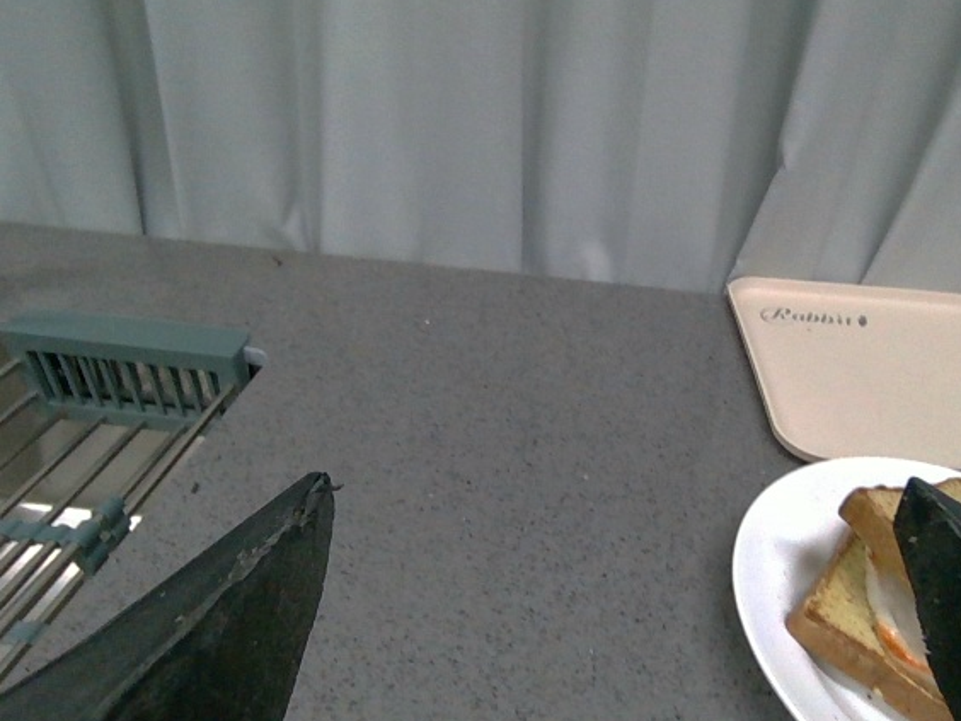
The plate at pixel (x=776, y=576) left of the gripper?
no

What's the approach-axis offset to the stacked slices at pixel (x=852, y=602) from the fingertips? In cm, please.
14.6

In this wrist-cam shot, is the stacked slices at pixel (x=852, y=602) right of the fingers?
yes

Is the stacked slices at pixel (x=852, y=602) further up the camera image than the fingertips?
no

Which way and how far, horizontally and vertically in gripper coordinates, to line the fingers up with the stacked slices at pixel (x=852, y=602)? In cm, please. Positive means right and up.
13.7, -19.0

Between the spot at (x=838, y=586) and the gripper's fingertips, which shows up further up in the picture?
the gripper's fingertips

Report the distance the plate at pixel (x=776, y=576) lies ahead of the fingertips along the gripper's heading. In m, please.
0.170

